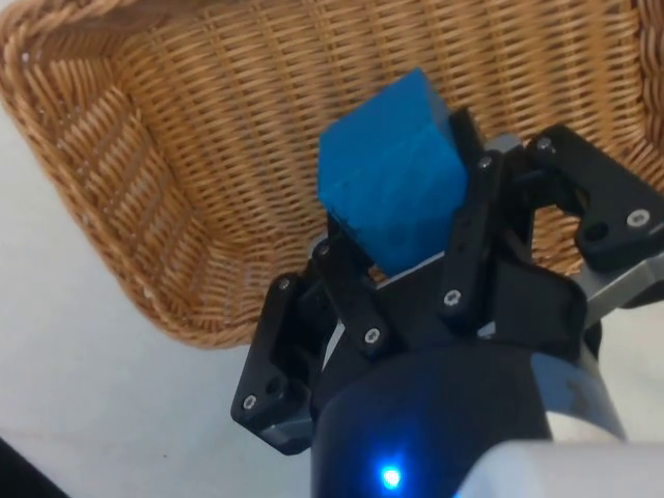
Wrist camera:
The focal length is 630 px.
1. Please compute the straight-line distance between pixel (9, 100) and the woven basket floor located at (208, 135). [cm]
9.2
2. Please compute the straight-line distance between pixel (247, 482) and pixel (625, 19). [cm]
45.1
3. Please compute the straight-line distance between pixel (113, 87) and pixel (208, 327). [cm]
13.2
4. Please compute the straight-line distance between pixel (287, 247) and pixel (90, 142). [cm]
11.8
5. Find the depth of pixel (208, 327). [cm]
34.5
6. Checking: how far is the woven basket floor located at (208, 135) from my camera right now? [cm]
32.6
